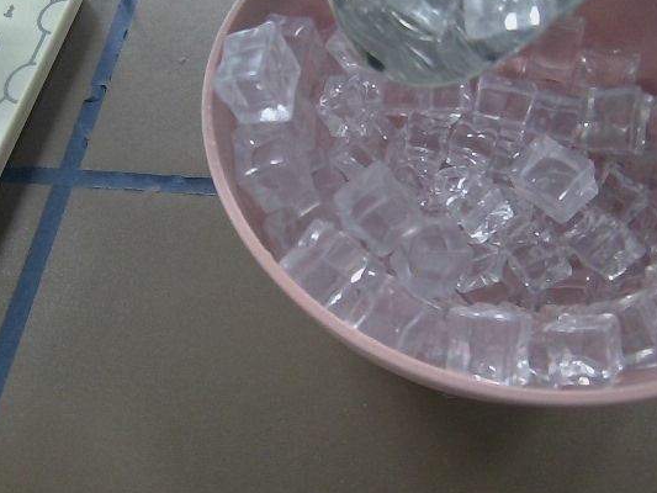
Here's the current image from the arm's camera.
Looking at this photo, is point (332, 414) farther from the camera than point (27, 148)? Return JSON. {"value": false}
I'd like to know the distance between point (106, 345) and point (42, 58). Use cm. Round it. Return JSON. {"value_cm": 16}
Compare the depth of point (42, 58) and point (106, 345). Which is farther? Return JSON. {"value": "point (42, 58)"}
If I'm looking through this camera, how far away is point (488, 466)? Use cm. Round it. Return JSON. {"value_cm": 22}
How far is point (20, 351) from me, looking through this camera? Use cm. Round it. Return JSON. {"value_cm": 25}
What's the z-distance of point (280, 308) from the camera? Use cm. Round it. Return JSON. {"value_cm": 25}
